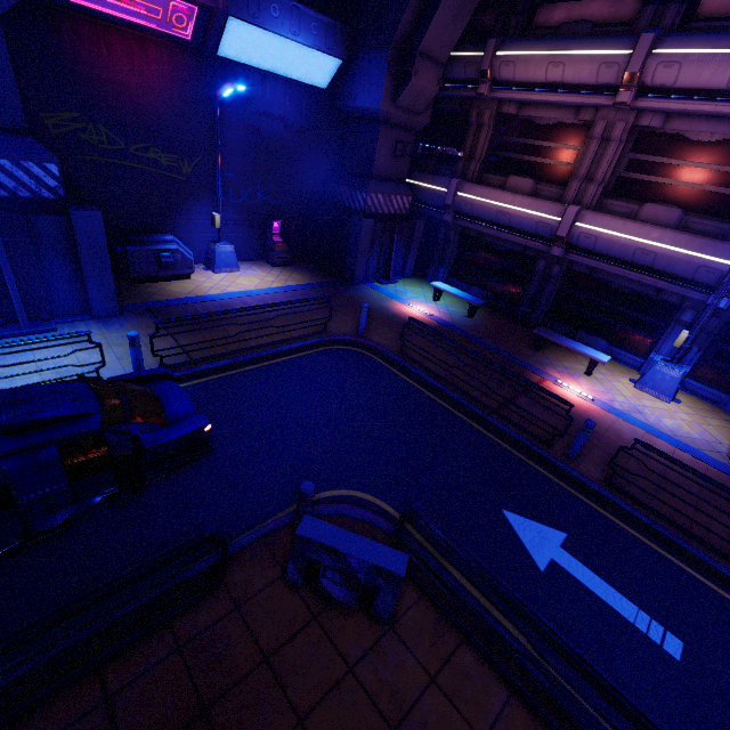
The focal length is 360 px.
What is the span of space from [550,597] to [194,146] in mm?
16044

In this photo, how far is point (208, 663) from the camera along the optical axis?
4102mm

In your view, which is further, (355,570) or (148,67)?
(148,67)

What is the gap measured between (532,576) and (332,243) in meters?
14.4

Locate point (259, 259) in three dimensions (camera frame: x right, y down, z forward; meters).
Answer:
(-4.81, -4.81, 16.62)

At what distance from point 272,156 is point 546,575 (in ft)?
53.4

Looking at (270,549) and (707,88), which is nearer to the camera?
(270,549)

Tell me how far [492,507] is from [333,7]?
17038mm

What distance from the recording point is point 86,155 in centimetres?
1107

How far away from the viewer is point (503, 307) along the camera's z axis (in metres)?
16.5

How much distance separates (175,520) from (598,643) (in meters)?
6.47

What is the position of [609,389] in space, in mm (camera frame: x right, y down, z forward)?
(7824, 784, 11672)

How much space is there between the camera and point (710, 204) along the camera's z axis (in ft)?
36.7

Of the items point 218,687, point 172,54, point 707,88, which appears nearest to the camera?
point 218,687

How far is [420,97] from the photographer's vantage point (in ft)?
45.6

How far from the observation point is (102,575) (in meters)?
4.84

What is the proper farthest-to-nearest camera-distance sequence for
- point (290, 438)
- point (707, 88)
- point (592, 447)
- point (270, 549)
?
point (707, 88)
point (592, 447)
point (290, 438)
point (270, 549)

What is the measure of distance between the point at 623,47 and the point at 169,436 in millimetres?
15792

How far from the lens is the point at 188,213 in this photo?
13.8m

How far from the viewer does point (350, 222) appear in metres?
15.4

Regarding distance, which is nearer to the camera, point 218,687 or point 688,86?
point 218,687

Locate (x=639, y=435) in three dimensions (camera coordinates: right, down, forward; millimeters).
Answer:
(7281, 1862, 9688)

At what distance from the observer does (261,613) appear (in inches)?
182
